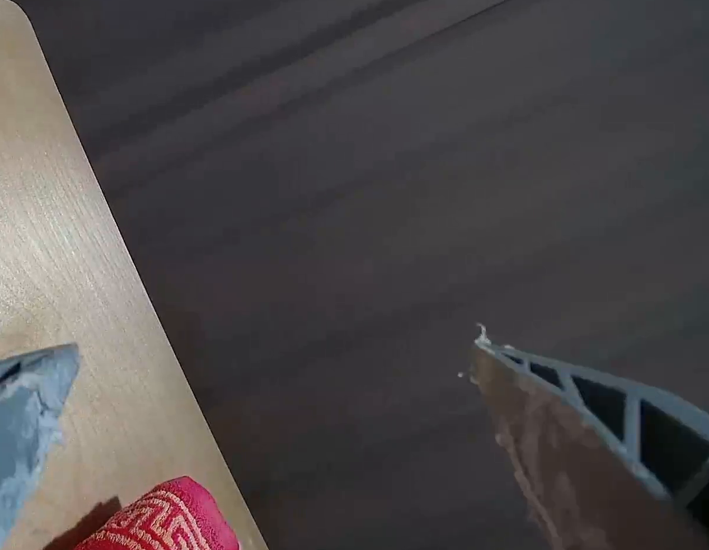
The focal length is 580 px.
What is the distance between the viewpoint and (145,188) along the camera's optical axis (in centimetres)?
98.1

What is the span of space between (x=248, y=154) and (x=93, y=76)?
0.319 meters

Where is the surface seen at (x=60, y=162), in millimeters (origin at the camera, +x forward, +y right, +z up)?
(408, -225, 83)

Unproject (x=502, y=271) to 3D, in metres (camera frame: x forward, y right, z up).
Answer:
(1.005, 0.256, 0.002)

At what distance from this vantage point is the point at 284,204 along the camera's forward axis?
38.83 inches

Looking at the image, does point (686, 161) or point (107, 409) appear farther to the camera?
point (686, 161)

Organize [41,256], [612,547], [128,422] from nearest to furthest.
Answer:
[612,547] < [41,256] < [128,422]

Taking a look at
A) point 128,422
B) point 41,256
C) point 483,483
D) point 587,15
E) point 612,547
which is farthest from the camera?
point 483,483

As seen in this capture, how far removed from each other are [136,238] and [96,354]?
676 mm

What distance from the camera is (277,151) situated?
0.965 meters

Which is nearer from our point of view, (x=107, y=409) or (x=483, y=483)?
(x=107, y=409)

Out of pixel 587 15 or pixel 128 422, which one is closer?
pixel 128 422

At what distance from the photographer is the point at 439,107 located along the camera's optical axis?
949 mm

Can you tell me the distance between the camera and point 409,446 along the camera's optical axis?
1069 millimetres

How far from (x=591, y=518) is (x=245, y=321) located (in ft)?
3.209

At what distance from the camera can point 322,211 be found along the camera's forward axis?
3.241 feet

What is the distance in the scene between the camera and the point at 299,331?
103.4 centimetres

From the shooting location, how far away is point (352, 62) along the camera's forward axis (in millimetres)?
929

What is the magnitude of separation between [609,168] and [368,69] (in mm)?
441

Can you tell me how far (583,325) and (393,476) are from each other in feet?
1.407

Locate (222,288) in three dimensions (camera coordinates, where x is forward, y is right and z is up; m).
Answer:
(1.021, -0.233, -0.029)

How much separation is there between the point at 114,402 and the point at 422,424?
762mm

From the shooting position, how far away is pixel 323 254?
100.4 cm
